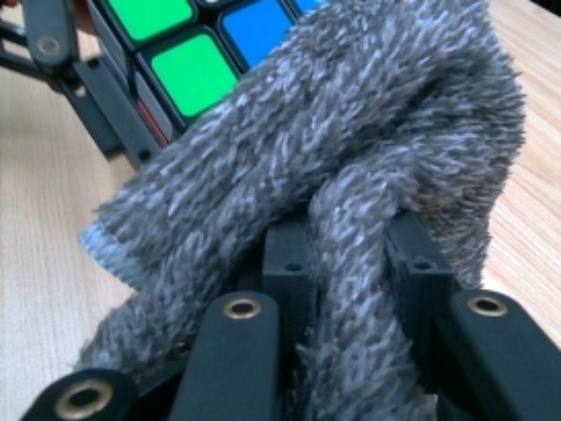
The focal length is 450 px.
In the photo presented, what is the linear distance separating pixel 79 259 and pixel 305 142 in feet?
0.615

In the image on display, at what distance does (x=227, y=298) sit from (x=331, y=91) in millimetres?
46

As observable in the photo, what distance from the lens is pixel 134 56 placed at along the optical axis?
12.8cm

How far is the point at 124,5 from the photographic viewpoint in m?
0.129

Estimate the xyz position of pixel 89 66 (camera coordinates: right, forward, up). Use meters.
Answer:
(-0.052, 0.123, 0.039)

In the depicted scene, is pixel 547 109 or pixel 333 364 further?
pixel 547 109

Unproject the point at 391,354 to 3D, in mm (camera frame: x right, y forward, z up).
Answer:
(19, 75, -24)

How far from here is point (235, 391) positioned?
0.178 ft

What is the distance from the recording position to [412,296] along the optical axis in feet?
0.247

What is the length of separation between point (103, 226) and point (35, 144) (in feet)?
0.797

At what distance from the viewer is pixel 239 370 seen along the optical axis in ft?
0.188

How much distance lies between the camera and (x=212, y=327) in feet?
0.215

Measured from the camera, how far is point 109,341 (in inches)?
3.53

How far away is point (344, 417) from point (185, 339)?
3.3 cm

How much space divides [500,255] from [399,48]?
0.203 metres

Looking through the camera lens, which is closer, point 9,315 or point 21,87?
point 9,315

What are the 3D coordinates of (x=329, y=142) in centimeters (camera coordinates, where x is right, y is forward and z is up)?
(1.0, 8.9, 1.4)

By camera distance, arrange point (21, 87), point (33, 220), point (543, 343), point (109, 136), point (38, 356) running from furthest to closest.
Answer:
point (21, 87), point (33, 220), point (38, 356), point (109, 136), point (543, 343)

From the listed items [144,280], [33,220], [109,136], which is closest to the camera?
[144,280]

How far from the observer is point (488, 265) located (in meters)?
0.248

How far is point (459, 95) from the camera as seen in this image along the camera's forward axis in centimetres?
9.5

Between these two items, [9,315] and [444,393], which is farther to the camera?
[9,315]

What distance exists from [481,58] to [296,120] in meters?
0.042
